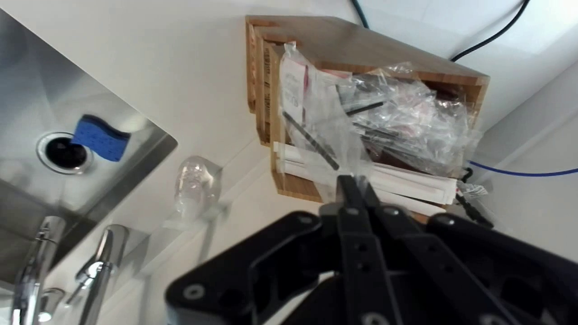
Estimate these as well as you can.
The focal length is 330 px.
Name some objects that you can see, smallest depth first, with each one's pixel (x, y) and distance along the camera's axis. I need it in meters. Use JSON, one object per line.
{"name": "wooden box", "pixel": [328, 43], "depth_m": 0.402}
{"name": "chrome faucet", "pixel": [28, 289], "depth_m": 0.406}
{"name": "chrome faucet", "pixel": [95, 276], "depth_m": 0.662}
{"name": "clear plastic bottle", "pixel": [193, 178], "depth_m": 0.701}
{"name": "metal sink", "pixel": [44, 95], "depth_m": 0.740}
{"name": "blue sponge", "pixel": [91, 132], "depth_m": 0.782}
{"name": "sink drain", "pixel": [55, 150], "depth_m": 0.810}

